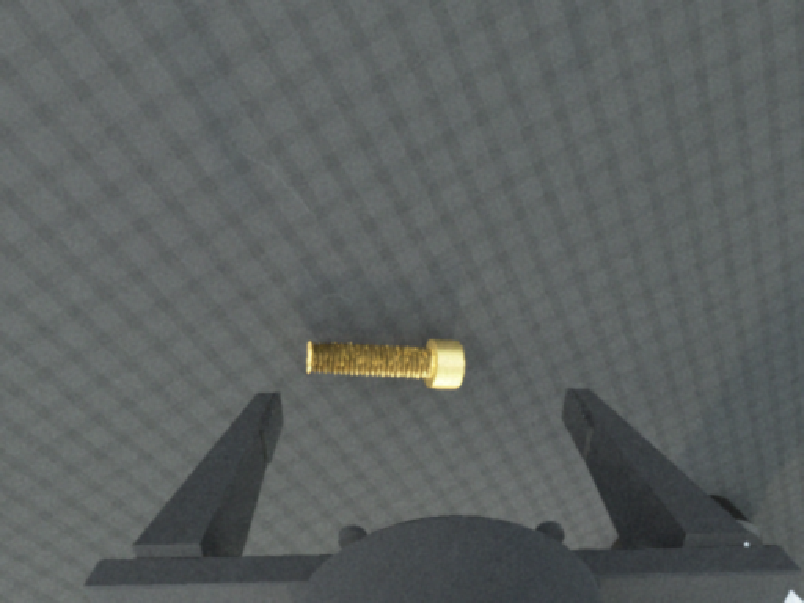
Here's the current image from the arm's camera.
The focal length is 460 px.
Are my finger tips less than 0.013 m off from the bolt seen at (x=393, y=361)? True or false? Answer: false
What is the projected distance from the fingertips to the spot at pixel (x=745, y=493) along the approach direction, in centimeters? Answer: 7.5
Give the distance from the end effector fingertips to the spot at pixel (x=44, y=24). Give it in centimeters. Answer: 14.6
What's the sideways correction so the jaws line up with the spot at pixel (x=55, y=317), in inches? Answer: 4.7 left
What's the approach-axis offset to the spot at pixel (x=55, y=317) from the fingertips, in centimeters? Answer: 1.9
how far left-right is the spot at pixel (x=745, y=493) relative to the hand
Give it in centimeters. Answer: 19.8 right
